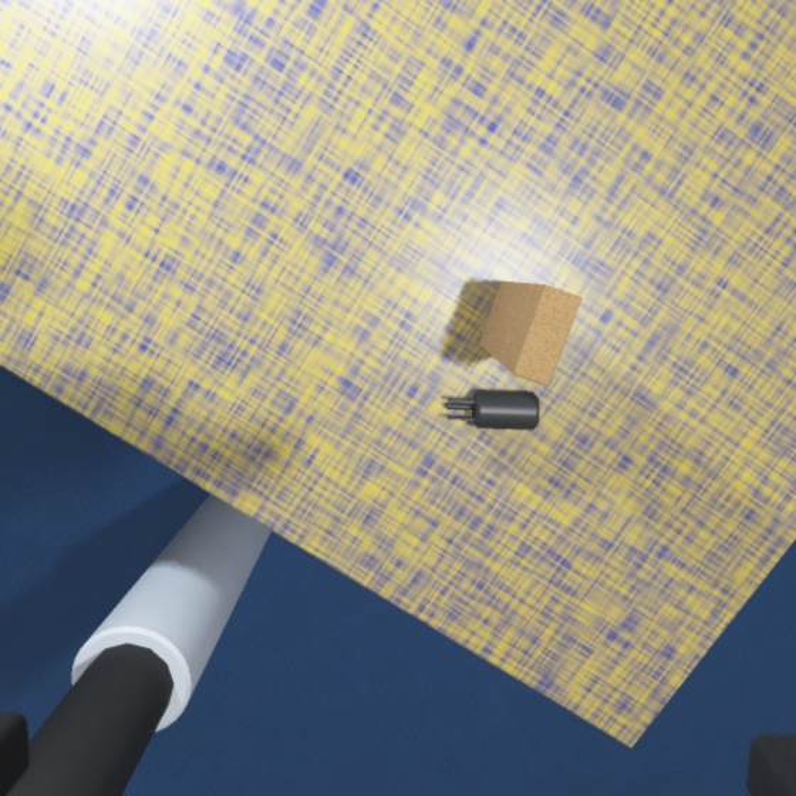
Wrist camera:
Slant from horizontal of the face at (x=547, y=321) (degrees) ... 0 deg
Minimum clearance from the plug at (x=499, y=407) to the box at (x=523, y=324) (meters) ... 0.025 m
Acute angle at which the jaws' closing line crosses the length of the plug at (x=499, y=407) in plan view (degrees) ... 0 deg
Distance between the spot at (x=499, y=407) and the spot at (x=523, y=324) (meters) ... 0.120 m
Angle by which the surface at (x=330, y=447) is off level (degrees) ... 0 deg
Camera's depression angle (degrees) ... 80 deg
